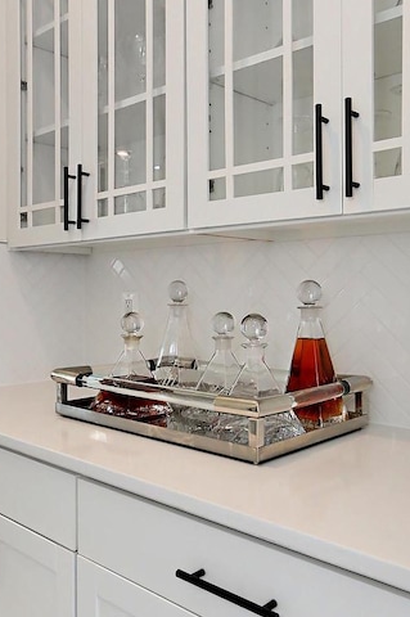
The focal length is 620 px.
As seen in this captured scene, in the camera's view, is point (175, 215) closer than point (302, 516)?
No

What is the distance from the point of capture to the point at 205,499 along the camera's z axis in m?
0.93

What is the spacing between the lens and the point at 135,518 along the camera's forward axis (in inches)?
41.4

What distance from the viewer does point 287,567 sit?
857mm

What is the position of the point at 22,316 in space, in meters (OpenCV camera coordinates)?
(-0.60, 0.03, 1.99)

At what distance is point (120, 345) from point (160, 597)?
112 cm

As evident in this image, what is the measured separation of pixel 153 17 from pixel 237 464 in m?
1.05

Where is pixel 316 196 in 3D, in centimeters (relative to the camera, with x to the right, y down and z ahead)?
(20, -21, 117)

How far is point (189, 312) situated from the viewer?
1829mm

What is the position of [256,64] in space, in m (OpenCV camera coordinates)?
(0.10, -0.51, 1.30)

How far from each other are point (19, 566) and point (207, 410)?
53 cm

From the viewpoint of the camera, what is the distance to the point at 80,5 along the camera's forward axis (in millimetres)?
1634

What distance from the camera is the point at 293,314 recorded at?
1607 mm

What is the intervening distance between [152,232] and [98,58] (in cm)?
51

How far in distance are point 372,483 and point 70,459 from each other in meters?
0.52

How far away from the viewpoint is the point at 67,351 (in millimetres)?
2133

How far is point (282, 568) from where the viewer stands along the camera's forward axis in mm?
862

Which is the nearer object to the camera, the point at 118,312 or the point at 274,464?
the point at 274,464

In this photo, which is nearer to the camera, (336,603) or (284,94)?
(336,603)

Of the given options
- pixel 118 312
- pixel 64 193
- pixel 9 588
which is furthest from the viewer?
pixel 118 312

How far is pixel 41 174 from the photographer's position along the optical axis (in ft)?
5.94

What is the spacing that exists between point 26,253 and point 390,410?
1.20 meters

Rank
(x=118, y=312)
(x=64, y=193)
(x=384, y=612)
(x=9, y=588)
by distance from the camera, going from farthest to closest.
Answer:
(x=118, y=312), (x=64, y=193), (x=9, y=588), (x=384, y=612)
